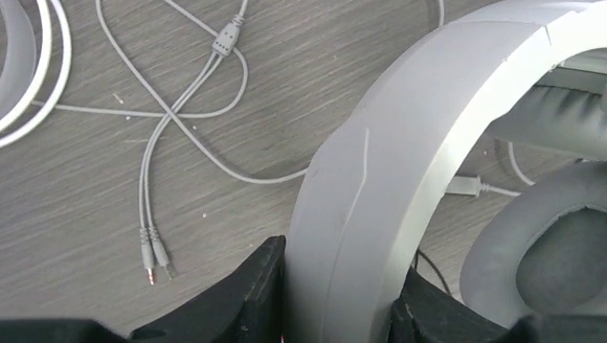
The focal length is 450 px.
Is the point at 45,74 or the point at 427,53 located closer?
the point at 427,53

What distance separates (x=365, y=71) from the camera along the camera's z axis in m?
0.373

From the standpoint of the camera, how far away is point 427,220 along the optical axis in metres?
0.089

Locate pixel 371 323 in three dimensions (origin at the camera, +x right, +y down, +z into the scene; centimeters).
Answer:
(1.4, 3.2, 9.2)

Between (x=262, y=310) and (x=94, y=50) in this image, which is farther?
(x=94, y=50)

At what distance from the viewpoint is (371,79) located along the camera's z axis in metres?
0.373

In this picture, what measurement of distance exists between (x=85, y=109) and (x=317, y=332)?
0.349 meters

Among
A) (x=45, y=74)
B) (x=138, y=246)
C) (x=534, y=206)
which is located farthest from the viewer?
(x=138, y=246)

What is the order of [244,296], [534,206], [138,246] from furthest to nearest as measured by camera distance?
[138,246], [534,206], [244,296]

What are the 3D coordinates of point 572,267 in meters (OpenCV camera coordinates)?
(0.112, 0.040, 0.178)

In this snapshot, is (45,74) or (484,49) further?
(45,74)

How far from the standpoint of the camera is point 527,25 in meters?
0.098

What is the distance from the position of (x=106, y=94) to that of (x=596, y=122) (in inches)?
14.31

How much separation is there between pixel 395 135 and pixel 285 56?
29.5 cm

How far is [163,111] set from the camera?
15.11 inches

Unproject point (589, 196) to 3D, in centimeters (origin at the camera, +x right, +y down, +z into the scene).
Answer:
(11.8, 1.0, 17.8)

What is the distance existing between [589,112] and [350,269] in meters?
0.085

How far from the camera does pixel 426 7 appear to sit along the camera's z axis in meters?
0.369

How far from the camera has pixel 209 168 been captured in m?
0.382

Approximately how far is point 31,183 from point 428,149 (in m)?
0.394

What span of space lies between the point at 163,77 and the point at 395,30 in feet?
0.635

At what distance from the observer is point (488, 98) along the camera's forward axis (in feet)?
0.300

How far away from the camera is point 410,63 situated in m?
0.108
